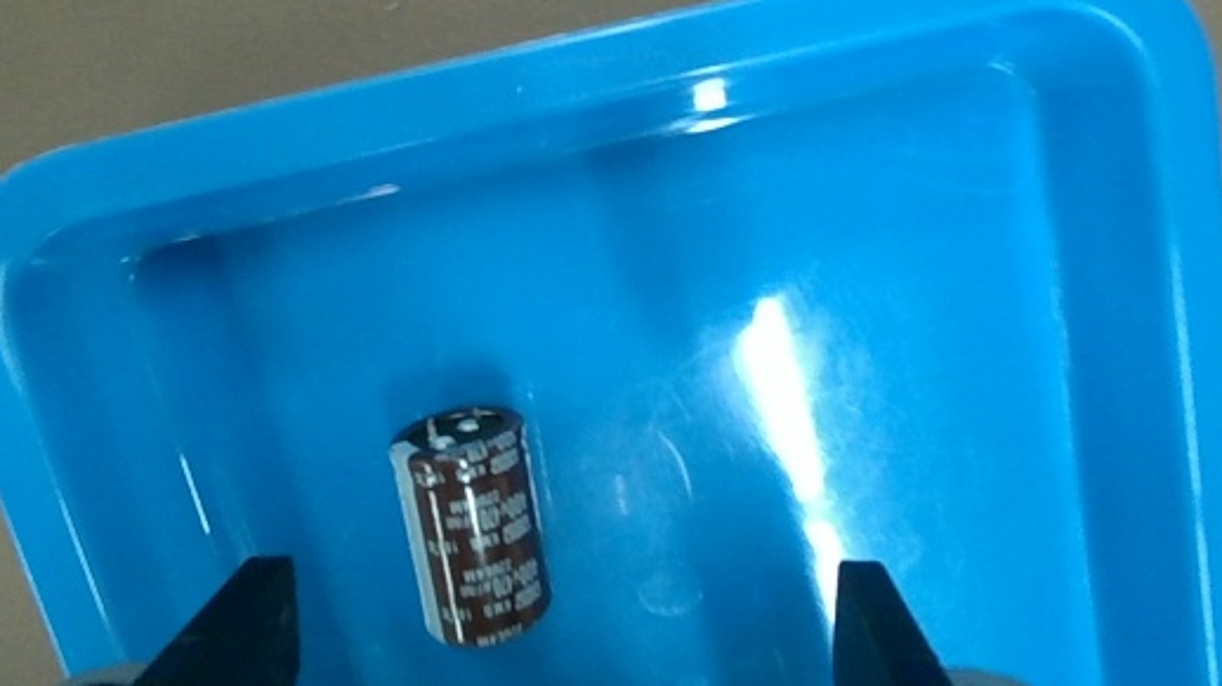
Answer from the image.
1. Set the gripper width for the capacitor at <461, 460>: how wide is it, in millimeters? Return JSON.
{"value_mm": 29}
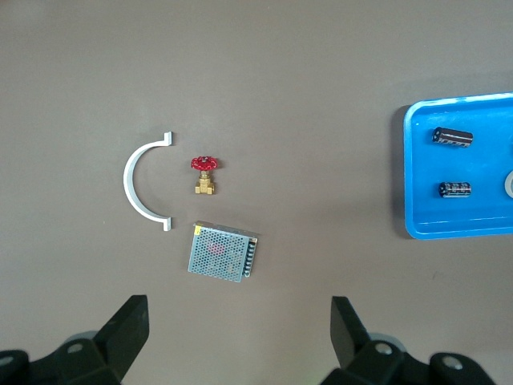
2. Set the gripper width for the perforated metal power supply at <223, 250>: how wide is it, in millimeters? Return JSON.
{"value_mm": 125}
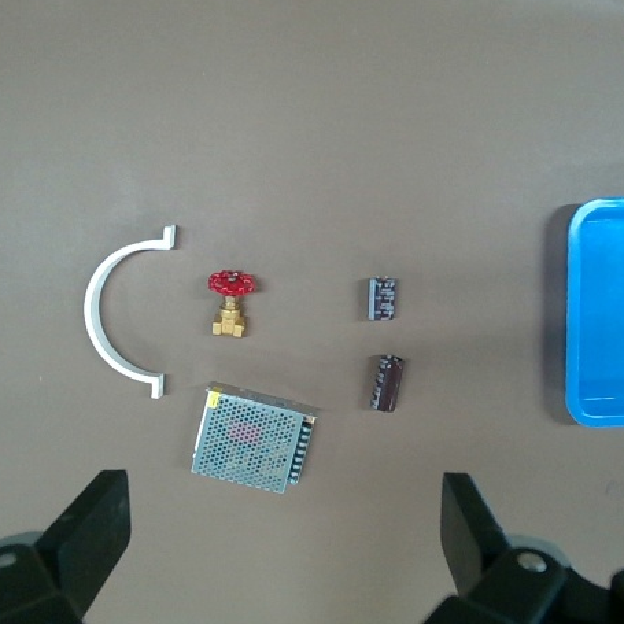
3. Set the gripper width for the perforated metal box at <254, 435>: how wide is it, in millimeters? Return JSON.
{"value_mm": 124}
